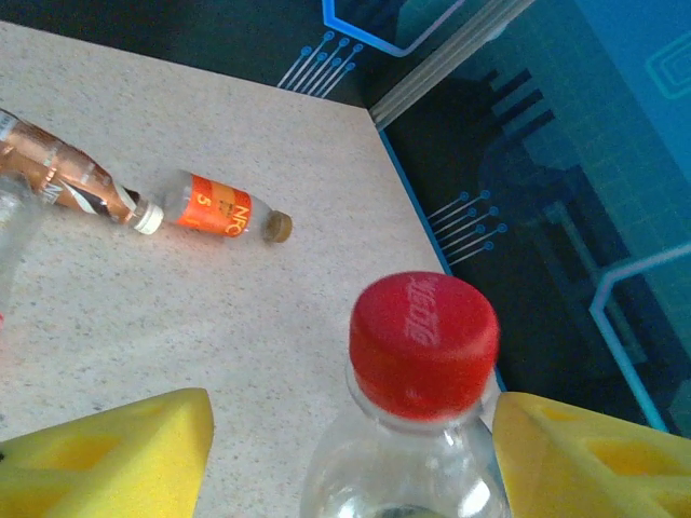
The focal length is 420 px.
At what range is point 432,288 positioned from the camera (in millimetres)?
103

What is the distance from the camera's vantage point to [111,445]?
6.9 cm

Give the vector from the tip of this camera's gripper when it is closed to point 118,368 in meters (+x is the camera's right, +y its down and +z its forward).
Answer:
(-0.207, 0.065, 0.284)

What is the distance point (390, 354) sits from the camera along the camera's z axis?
3.53 inches

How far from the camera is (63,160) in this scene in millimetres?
367

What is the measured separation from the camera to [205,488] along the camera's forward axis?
0.381 metres

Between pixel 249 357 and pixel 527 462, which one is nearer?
pixel 527 462

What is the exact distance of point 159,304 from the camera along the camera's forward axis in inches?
16.80

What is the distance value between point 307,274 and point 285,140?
236mm

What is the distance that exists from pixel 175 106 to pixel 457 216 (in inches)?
22.01

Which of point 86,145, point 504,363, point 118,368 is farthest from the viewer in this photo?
point 504,363

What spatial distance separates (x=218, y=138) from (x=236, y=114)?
0.068m

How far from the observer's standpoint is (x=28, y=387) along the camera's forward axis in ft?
1.076

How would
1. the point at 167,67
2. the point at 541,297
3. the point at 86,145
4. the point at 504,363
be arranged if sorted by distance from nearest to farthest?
the point at 86,145, the point at 167,67, the point at 541,297, the point at 504,363

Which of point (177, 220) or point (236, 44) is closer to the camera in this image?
point (177, 220)

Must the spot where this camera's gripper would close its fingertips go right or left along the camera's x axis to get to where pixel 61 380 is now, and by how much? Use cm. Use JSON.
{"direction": "left", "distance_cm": 23.7}

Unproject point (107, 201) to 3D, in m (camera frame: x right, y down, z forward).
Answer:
(-0.227, -0.054, 0.397)

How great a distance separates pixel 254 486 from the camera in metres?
0.411

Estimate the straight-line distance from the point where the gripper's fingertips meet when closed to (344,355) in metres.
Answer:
0.484

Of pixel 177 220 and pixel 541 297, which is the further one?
pixel 541 297

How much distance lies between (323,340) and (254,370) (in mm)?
114

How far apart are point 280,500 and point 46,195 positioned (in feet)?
1.197

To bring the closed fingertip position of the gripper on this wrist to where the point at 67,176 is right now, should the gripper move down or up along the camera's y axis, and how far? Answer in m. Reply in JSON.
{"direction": "up", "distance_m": 0.107}

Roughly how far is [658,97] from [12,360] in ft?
2.795

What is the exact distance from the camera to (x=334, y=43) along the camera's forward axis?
68.4 centimetres

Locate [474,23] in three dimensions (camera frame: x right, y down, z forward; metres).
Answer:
(0.235, -0.428, 0.758)

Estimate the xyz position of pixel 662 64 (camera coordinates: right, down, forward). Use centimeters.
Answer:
(46.9, -28.7, 61.5)
